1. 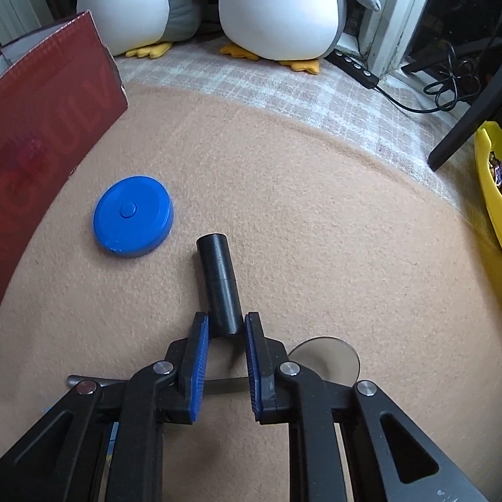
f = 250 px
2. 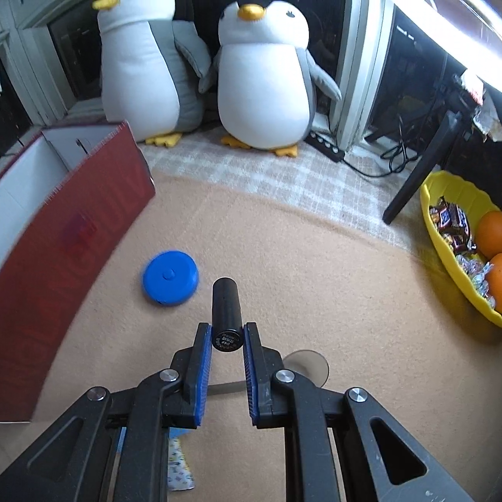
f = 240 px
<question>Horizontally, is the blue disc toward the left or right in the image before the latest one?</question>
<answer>left</answer>
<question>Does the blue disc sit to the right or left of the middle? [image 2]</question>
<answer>left</answer>
